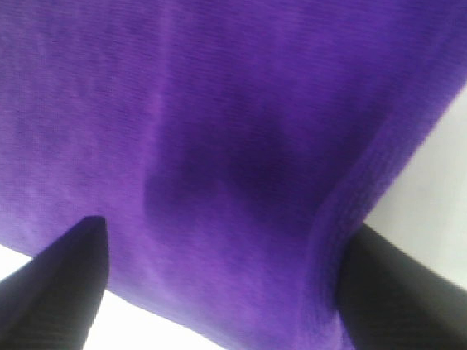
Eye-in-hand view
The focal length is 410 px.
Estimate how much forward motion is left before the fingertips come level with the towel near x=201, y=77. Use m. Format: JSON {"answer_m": 0.010}
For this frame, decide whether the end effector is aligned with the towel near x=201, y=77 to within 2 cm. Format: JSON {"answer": false}
